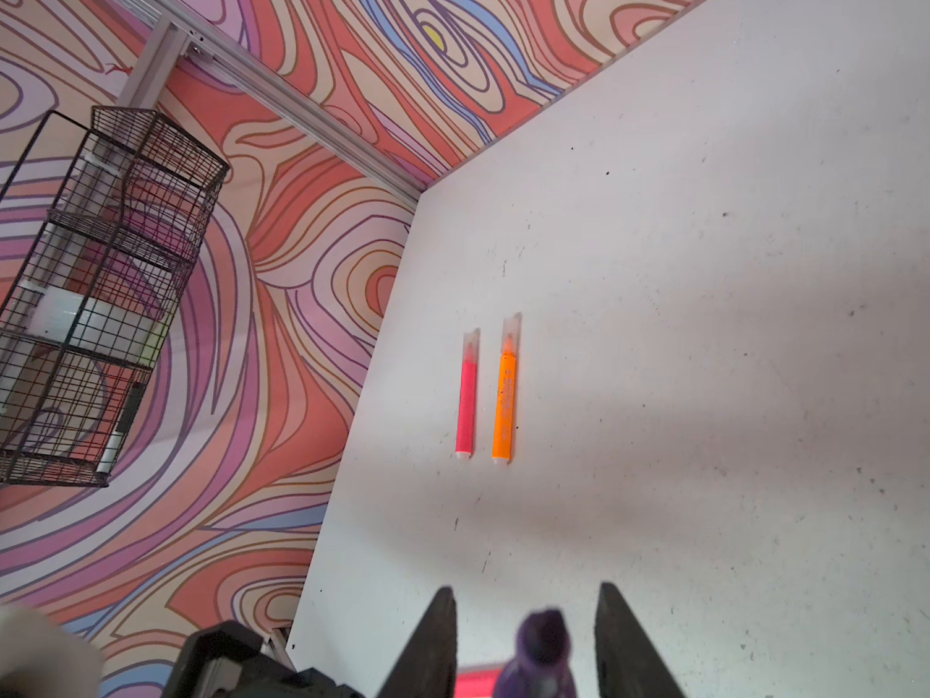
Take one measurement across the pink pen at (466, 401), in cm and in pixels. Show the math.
Physical size ≈ 13.5 cm
Opposite edges: (463, 458), (471, 331)
Size in the image = √((471 − 463)² + (458 − 331)²) = 127 px
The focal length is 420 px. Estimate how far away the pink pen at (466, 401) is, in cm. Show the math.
Distance = focal length × physical size / size in the image = 420 × 13.5 / 127 = 44.6 cm
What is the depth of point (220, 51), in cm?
58.7
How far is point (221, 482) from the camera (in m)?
0.599
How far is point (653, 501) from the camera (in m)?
0.264
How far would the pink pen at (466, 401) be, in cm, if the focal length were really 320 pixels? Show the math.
Distance = focal length × physical size / size in the image = 320 × 13.5 / 127 = 34.0 cm
